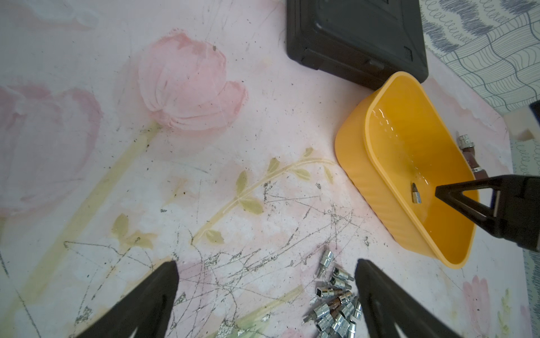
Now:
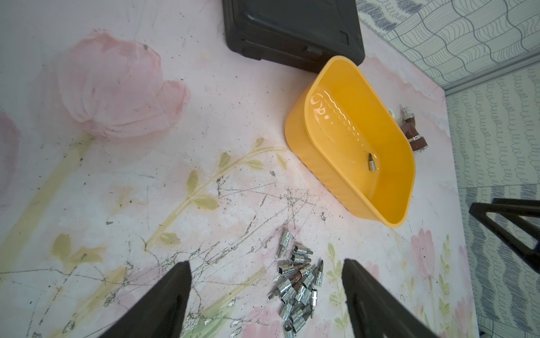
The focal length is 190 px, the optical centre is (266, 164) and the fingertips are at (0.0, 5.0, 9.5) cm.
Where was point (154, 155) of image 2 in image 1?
[210, 151]
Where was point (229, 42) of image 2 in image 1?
[290, 50]
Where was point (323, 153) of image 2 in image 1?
[381, 171]
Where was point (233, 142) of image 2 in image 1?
[283, 148]
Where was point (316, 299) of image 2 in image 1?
[354, 333]
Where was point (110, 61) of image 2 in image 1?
[183, 58]
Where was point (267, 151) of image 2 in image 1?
[314, 162]
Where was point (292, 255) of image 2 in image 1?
[331, 278]
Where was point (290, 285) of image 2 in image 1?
[328, 311]
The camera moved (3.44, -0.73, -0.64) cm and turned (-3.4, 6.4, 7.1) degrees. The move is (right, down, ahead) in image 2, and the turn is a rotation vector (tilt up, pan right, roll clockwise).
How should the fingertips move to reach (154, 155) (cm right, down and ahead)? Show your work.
Same point in image 1: (210, 151)
Lens distortion: small
Corrected for the turn = (210, 151) rotated by (3.4, -6.4, -7.1) degrees = (184, 148)
Disparity in x = 184 − 154 = 30 px
Pixels from centre = 184 − 266 = -82 px
Depth = (focal length × move right − pixels from centre × move ahead) / disparity = (190 × 3.44 − (-82) × (-0.64)) / 30 = (653.6 − 52.48) / 30 = 601.12 / 30 = 20.0 cm
Right of the camera = (x − centre x) × depth / focal length = (154 − 266) × 20.0 / 190 = -11.8 cm
Down from the camera = (y − centre y) × depth / focal length = (155 − 164) × 20.0 / 190 = -0.9 cm
From the fingertips = (right, down, depth) − fingertips = (-11.8, -0.9, 20.0) − (0.0, 5.0, 9.5) = (-11.8, -5.9, 10.5) cm
If I closed now, would that point be between the fingertips? no
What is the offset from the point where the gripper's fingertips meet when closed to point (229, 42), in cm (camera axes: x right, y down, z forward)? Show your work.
Same point in image 1: (290, 50)
Lens distortion: small
Corrected for the turn = (290, 50) rotated by (3.4, -6.4, -7.1) degrees = (254, 34)
Disparity in x = 254 − 229 = 25 px
Pixels from centre = 254 − 266 = -12 px
Depth = (focal length × move right − pixels from centre × move ahead) / disparity = (190 × 3.44 − (-12) × (-0.64)) / 25 = (653.6 − 7.68) / 25 = 645.92 / 25 = 25.8 cm
Right of the camera ≈ -5.0 cm
Down from the camera ≈ -15.6 cm
From the fingertips = (right, down, depth) − fingertips = (-5.0, -15.6, 25.8) − (0.0, 5.0, 9.5) = (-5.0, -20.6, 16.3) cm
If I closed now, would that point be between the fingertips? no
